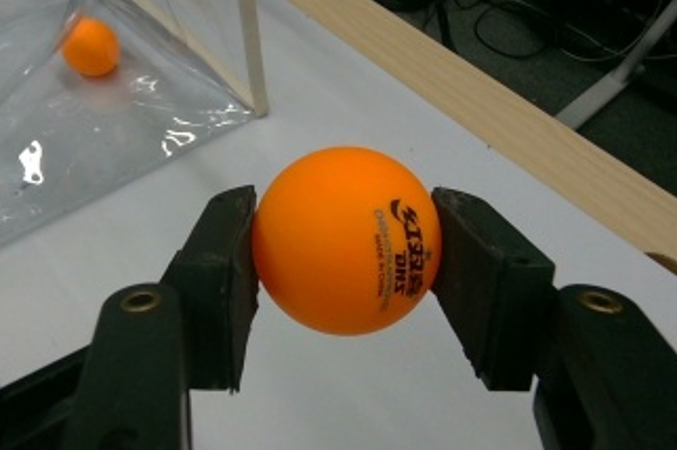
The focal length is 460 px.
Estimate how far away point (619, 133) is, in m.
1.280
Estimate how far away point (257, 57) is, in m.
0.300
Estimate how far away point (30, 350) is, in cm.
22.5
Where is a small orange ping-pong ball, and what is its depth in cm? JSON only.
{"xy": [91, 49], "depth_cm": 32.2}
